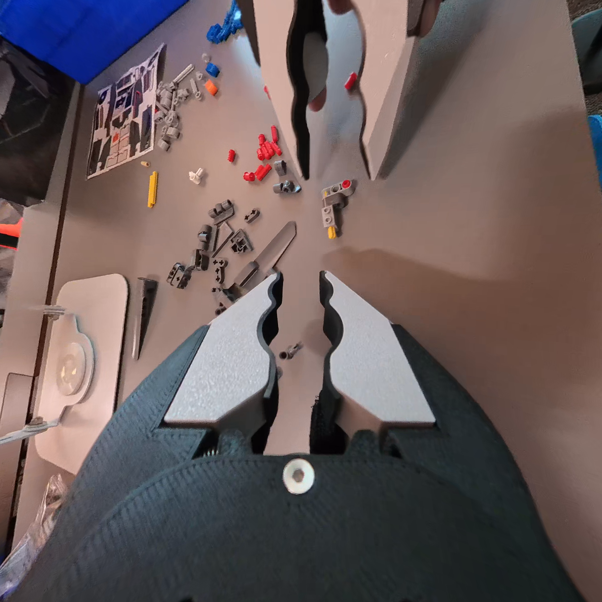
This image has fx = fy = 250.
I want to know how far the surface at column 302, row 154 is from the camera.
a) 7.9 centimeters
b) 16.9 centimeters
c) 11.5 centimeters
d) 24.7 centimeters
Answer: b) 16.9 centimeters
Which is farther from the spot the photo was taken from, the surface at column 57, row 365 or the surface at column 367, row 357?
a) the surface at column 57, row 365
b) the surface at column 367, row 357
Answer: a) the surface at column 57, row 365
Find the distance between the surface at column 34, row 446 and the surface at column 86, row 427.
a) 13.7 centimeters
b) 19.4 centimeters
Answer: a) 13.7 centimeters
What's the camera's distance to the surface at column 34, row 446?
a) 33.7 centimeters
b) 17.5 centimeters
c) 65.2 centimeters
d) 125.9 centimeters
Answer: a) 33.7 centimeters
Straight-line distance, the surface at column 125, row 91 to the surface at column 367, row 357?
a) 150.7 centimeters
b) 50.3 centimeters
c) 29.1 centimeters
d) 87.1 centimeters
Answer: b) 50.3 centimeters
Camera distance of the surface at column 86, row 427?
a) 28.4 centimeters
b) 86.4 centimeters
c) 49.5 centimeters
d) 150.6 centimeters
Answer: a) 28.4 centimeters
